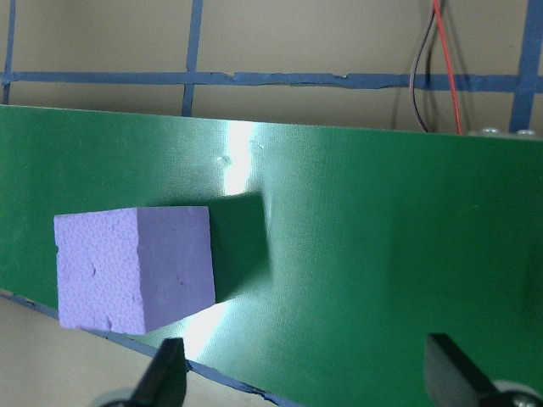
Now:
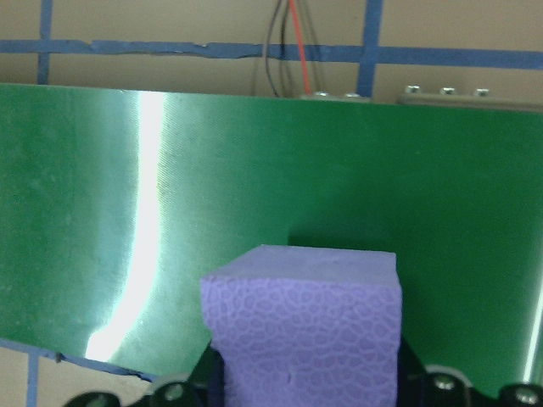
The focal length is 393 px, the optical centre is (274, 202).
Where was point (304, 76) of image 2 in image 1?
[454, 108]
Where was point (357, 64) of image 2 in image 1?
[512, 94]
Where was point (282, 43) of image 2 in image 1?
[427, 73]
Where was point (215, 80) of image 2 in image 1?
[354, 110]
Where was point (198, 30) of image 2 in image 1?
[339, 62]
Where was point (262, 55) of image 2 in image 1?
[406, 86]
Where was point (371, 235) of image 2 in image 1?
out of view
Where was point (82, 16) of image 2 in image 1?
[226, 50]
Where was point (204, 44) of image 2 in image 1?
[344, 75]
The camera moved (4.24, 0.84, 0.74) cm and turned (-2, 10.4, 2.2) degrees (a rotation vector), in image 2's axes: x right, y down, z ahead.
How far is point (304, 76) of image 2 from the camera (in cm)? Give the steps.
In image 1: (454, 108)
Lens distortion: small
With the camera's turn undone = (454, 108) rotated by (2, -10.4, -2.2) degrees = (371, 94)
Parallax in x = 371 - 304 = 67 px
Pixels from centre = 371 - 274 = 97 px
Depth = (focal length · move right - pixels from centre · move ahead) / parallax = (393 · 4.24 - 97 · 0.74) / 67 = (1666.32 - 71.78) / 67 = 1594.54 / 67 = 23.8 cm
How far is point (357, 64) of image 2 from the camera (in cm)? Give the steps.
In image 1: (512, 94)
Lens distortion: small
With the camera's turn undone = (512, 94) rotated by (2, -10.4, -2.2) degrees = (421, 82)
Parallax in x = 421 - 357 = 64 px
Pixels from centre = 421 - 274 = 147 px
Depth = (focal length · move right - pixels from centre · move ahead) / parallax = (393 · 4.24 - 147 · 0.74) / 64 = (1666.32 - 108.78) / 64 = 1557.54 / 64 = 24.3 cm
